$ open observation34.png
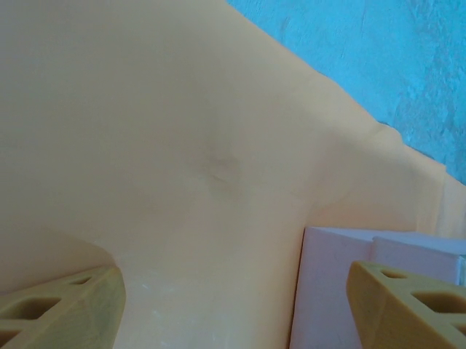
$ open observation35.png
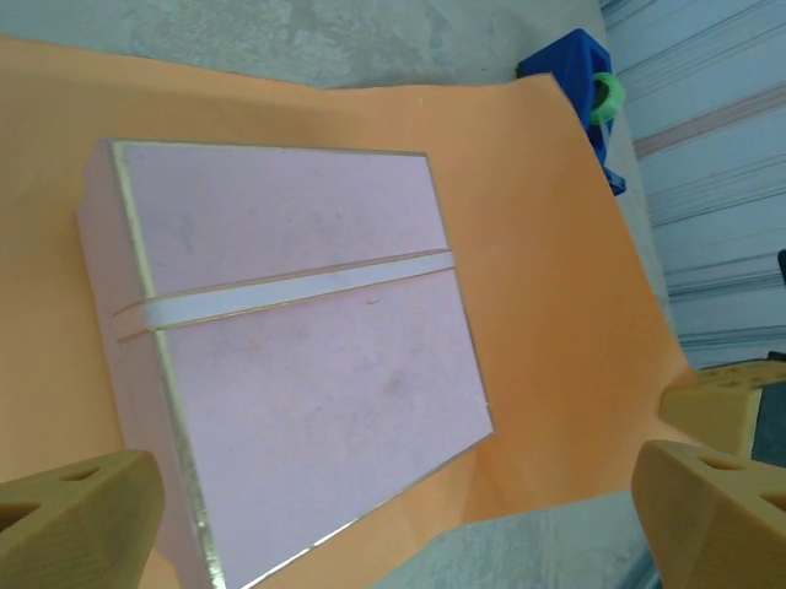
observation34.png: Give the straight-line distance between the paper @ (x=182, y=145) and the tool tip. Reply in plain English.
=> The gap from the gripper tips to the paper @ (x=182, y=145) is around 5.1 centimeters.
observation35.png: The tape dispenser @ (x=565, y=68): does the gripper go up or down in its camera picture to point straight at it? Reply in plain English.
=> In the camera picture, the vertical way to aim at the tape dispenser @ (x=565, y=68) is up.
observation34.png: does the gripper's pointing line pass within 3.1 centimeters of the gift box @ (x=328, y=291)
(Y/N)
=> N
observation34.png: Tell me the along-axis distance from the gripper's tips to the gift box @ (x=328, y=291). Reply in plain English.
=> In the gripper's forward direction, the gap from the tips to the gift box @ (x=328, y=291) measures 2.6 centimeters.
